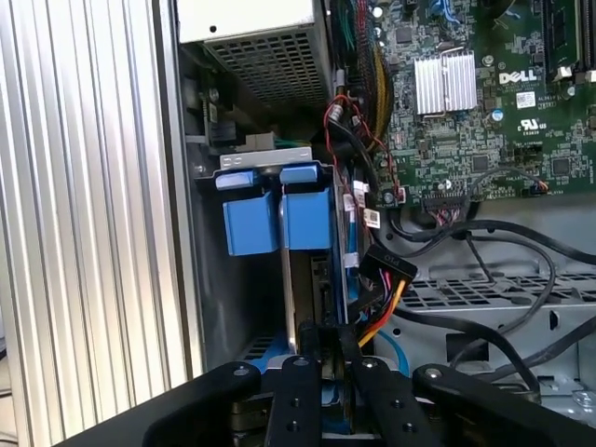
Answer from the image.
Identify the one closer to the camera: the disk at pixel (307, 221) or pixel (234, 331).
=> The disk at pixel (307, 221) is closest.
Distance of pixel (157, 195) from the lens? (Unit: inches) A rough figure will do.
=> Estimated at 14 inches.
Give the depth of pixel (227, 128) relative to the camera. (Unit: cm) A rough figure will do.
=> I'd say 19 centimeters.
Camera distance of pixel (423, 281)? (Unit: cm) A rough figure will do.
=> 29 centimeters or so.
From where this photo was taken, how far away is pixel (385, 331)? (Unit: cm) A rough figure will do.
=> Looks like 22 centimeters.
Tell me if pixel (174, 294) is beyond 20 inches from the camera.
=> No.
